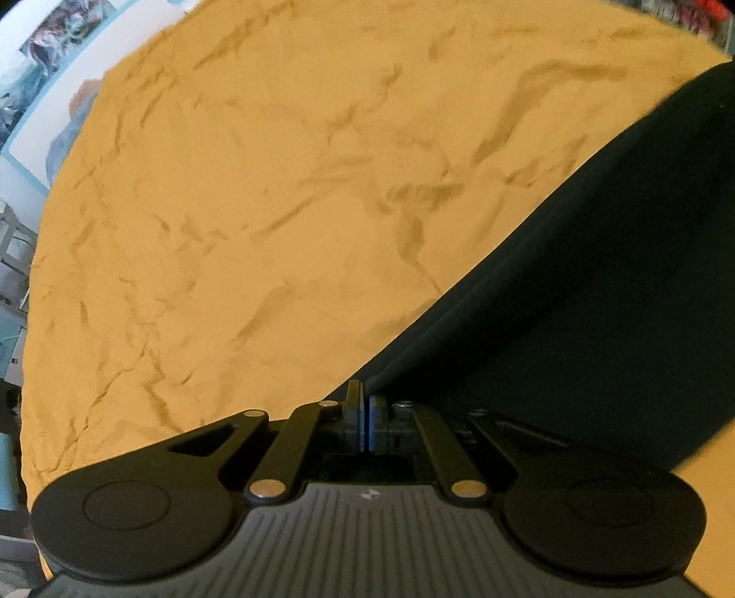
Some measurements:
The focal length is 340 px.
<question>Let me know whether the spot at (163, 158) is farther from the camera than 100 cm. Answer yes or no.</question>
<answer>no</answer>
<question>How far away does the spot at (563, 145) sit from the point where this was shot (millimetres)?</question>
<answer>~240 mm</answer>
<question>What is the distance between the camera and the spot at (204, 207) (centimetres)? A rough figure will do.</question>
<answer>~39 cm</answer>
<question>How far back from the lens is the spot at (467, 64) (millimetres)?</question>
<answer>~316 mm</answer>
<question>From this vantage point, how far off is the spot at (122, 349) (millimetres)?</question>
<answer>~342 mm</answer>
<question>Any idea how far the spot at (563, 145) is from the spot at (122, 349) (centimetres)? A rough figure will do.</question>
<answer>~52 cm</answer>
